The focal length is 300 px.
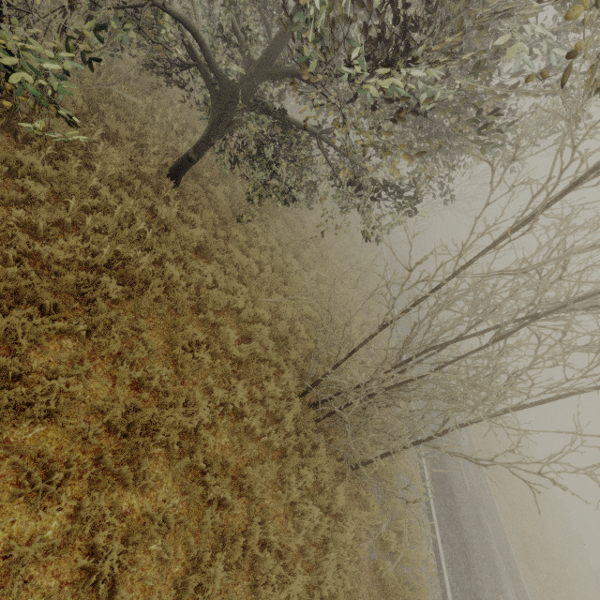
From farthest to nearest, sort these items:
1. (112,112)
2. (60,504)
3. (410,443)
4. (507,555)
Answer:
(507,555), (112,112), (410,443), (60,504)

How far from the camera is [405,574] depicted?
7.94 m

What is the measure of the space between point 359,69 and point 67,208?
20.7 feet

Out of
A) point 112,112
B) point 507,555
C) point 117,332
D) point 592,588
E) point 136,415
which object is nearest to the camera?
point 136,415

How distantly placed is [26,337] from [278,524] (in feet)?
18.9

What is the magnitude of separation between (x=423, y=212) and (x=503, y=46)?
465 centimetres

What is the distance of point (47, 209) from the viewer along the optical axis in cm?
594

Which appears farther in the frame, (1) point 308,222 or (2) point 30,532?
(1) point 308,222

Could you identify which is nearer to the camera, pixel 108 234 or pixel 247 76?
pixel 108 234

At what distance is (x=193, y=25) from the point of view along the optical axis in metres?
6.38

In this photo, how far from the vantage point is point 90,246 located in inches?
241

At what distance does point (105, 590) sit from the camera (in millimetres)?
3707

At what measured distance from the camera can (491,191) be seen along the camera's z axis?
4.91 metres

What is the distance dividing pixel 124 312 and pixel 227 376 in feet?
8.63

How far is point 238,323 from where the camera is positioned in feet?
27.9

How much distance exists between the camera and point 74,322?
5012mm

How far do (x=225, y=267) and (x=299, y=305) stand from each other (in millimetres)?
3025

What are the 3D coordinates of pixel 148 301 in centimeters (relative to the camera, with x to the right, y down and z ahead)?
(-314, 3, 622)

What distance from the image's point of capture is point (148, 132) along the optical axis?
9.55 metres

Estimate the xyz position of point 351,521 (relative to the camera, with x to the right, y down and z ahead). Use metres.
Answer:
(1.20, 5.21, 7.05)

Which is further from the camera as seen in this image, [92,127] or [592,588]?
[592,588]

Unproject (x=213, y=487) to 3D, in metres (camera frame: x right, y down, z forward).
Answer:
(-1.55, 3.34, 5.35)

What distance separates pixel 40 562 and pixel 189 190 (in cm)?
863
